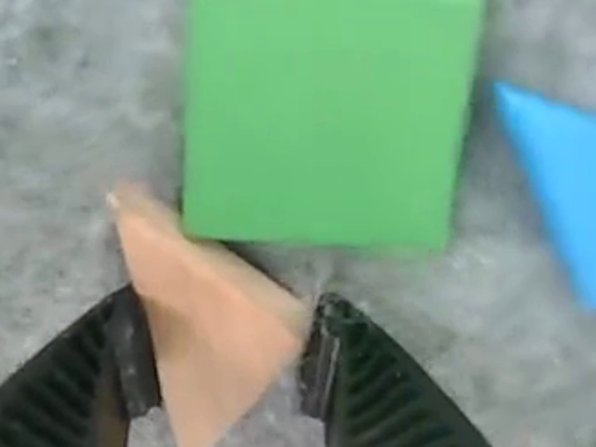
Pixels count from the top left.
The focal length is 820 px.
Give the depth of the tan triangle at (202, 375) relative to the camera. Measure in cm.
Around 12.2 centimeters

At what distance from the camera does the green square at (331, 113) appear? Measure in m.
Around 0.107 meters

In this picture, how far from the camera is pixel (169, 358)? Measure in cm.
Around 12.3 centimeters

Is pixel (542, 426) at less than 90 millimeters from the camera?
No

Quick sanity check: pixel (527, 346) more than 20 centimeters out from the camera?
No

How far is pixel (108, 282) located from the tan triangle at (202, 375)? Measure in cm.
Around 2.2 centimeters

